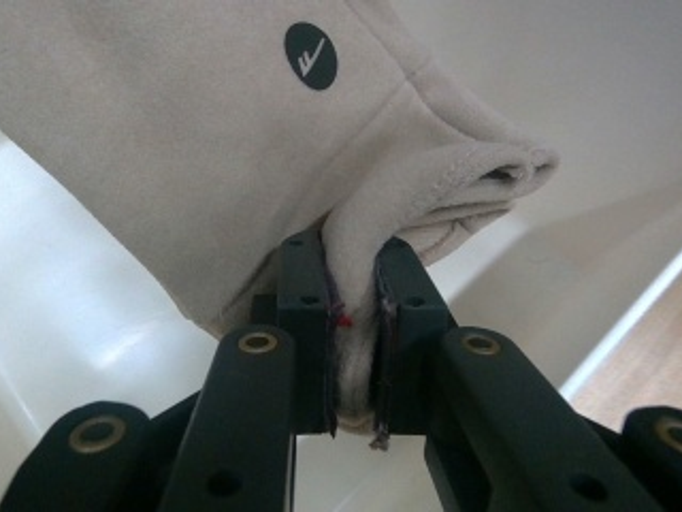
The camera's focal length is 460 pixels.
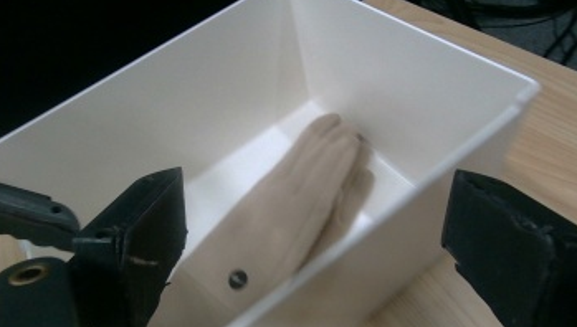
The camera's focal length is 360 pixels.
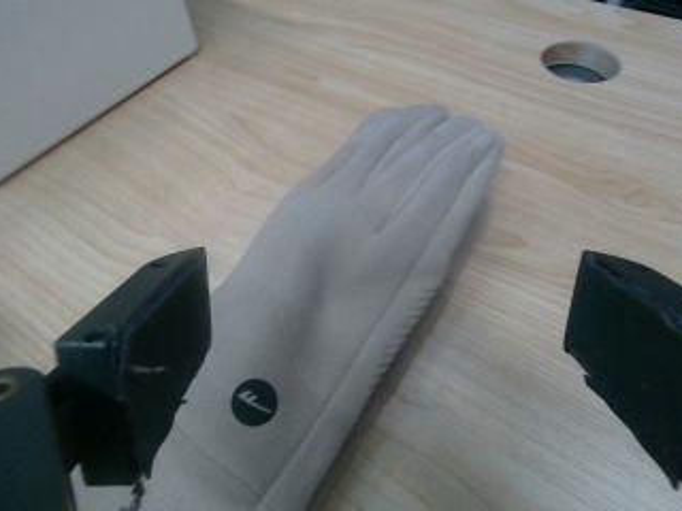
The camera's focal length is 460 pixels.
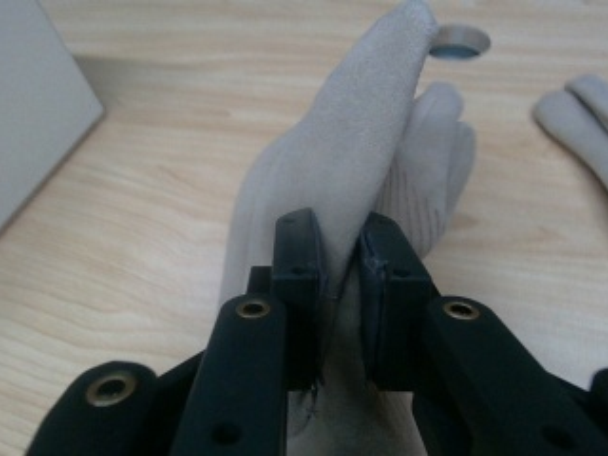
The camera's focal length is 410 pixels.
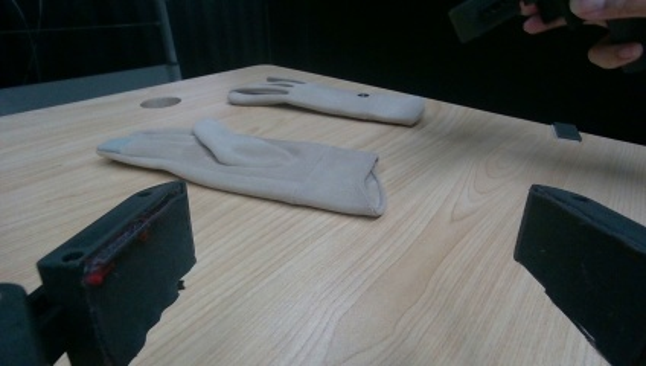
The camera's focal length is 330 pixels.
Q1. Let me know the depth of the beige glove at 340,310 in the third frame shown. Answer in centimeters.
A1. ~17.6 cm.

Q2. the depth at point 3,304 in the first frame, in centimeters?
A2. ~17.6 cm.

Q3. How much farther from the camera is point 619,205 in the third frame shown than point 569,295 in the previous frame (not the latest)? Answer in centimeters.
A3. 4.8 cm.

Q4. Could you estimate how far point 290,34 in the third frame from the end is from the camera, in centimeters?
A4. ~34.6 cm.

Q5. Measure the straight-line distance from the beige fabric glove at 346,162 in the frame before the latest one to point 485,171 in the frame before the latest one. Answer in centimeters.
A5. ~16.0 cm.

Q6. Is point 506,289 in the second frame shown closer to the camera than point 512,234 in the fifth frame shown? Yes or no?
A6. Yes.

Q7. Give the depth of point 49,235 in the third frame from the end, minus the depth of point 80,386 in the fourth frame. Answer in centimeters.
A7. 18.3 cm.

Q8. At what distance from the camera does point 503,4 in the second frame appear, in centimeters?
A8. ~133.9 cm.

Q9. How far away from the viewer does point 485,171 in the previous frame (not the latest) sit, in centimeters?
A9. ~23.0 cm.

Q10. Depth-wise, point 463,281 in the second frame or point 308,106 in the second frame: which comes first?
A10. Point 463,281 in the second frame.

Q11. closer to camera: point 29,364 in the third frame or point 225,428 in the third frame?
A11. Point 225,428 in the third frame.

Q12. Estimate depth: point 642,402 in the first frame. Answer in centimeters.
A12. ~18.4 cm.

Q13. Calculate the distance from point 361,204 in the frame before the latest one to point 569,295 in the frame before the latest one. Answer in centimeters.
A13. ~13.8 cm.

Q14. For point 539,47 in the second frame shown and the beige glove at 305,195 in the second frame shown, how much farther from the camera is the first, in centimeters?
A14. ~93.0 cm.

